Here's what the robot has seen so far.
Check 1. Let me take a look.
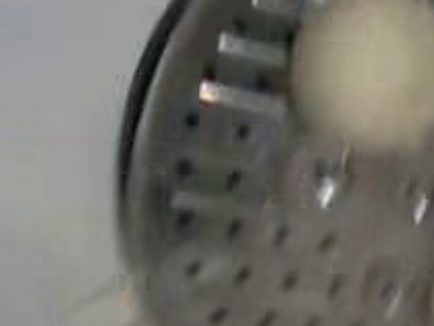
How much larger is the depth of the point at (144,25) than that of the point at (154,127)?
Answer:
15.0 centimeters.
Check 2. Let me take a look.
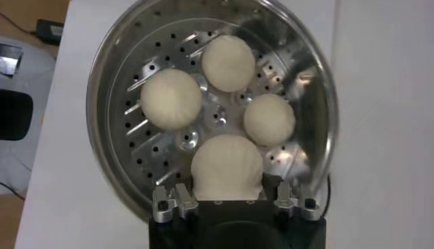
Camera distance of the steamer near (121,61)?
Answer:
28.1 centimeters.
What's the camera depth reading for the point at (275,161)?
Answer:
33.4 centimeters.
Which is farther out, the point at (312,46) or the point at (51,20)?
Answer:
The point at (51,20).
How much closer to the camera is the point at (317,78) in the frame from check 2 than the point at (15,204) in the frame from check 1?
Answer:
15.9 centimeters.
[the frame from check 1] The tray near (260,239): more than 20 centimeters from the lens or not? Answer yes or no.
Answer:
Yes.
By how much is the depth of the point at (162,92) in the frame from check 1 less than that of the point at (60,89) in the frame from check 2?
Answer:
8.7 centimeters.
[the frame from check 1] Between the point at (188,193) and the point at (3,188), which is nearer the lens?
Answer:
The point at (188,193).
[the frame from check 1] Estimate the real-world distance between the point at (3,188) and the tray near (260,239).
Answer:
19.7 centimeters.
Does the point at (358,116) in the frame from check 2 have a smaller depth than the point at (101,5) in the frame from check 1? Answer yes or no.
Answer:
No.
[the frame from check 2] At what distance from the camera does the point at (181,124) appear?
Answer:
26.7 centimeters.
